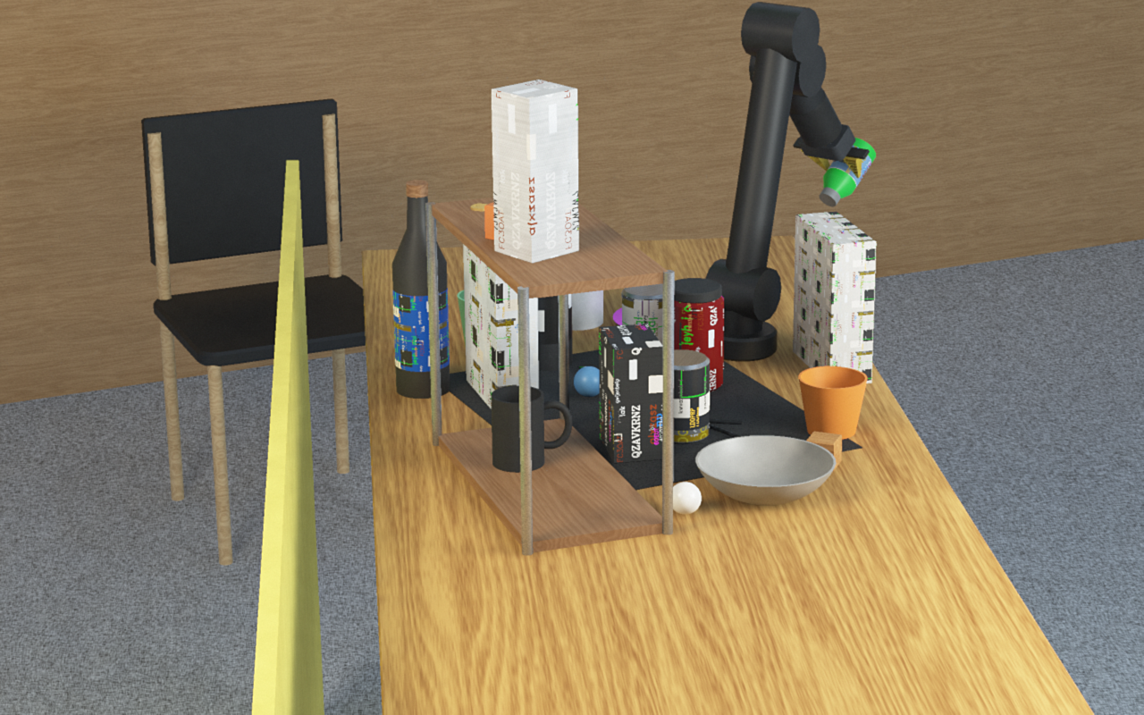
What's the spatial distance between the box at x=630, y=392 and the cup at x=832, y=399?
28 centimeters
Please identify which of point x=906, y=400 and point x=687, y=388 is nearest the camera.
point x=687, y=388
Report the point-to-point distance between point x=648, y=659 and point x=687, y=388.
64 centimeters
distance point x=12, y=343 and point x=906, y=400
216 centimeters
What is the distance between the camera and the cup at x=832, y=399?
327 centimeters
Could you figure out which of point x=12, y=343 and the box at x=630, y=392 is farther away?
point x=12, y=343
